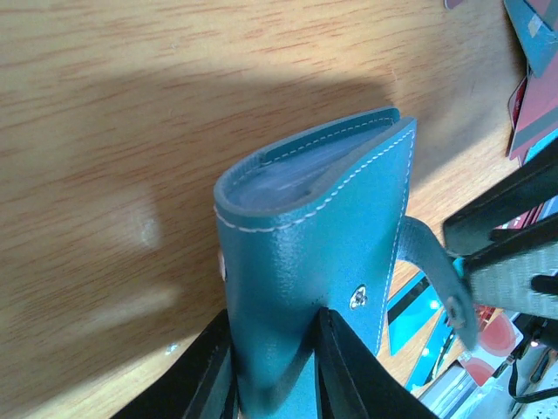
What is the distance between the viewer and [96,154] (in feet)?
0.208

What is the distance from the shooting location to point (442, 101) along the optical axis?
0.407ft

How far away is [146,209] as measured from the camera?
0.073 metres

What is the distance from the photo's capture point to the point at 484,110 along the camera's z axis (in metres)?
0.146

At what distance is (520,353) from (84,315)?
476mm

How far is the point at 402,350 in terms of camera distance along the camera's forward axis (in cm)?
20.2

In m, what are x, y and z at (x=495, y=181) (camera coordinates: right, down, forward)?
(0.120, -0.014, 0.186)

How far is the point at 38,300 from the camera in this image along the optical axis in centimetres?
6.7

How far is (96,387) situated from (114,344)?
0.013m

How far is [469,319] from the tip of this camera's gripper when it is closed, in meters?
0.058

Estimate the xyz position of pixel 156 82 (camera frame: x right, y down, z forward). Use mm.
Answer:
(-23, -24, 65)

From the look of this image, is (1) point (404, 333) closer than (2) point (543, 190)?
No

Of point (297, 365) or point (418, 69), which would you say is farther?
point (418, 69)

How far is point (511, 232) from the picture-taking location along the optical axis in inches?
4.70

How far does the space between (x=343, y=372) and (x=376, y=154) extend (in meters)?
0.048

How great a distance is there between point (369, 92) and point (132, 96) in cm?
6.6

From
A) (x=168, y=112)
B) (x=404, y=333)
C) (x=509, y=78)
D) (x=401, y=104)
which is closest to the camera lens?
(x=168, y=112)

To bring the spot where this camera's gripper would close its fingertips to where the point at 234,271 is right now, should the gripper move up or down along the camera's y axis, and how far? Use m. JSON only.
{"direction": "up", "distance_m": 0.022}

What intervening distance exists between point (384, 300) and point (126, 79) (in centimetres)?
11.0

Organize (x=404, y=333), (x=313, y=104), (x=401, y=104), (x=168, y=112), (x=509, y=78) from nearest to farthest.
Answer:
1. (x=168, y=112)
2. (x=313, y=104)
3. (x=401, y=104)
4. (x=509, y=78)
5. (x=404, y=333)

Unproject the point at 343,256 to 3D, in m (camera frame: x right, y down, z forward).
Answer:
(0.016, 0.012, 0.084)

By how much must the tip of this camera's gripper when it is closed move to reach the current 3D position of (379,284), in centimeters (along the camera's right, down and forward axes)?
(3.5, -0.7, 2.1)

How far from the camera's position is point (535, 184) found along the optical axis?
0.108 metres

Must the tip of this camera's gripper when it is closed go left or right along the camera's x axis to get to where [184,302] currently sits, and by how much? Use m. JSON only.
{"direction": "left", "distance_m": 0.025}

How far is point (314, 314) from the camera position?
82 millimetres

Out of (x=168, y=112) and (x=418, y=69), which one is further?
(x=418, y=69)
